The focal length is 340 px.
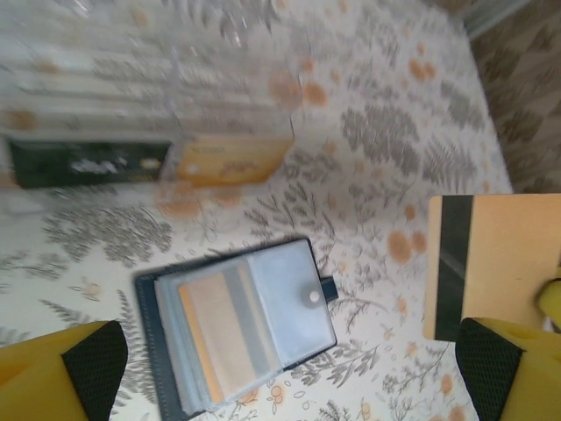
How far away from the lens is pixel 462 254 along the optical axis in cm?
15.8

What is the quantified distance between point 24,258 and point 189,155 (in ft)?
0.39

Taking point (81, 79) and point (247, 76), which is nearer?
point (81, 79)

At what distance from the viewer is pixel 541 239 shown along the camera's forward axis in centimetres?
14.6

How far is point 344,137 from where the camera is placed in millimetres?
401

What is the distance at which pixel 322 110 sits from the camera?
39.0 cm

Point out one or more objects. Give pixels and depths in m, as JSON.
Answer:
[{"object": "striped tan card", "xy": [495, 276], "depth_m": 0.157}, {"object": "orange card", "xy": [209, 332], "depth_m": 0.245}]

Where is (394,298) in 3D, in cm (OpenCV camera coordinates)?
(12.3, 9.6, 37.5)

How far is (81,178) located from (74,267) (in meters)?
0.06

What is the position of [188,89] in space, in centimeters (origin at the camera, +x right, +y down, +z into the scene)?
(-8.4, -10.8, 30.3)

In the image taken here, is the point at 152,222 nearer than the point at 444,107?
Yes

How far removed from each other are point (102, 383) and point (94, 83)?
246mm

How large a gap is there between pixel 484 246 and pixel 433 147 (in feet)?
1.27

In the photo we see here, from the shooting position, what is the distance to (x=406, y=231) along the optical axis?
0.42 metres

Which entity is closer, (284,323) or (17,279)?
(17,279)

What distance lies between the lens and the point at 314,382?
295 millimetres

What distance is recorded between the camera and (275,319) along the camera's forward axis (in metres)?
0.28

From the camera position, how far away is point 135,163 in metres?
0.23
